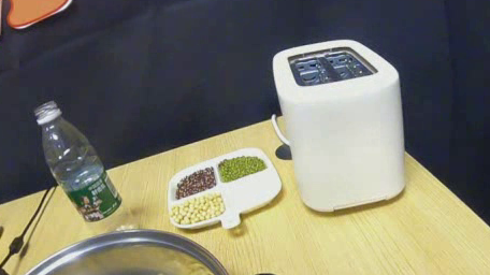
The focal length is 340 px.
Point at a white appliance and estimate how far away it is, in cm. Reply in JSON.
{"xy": [333, 78], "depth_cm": 33.1}
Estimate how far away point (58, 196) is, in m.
0.59
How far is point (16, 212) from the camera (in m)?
0.58
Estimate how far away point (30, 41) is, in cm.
54.4
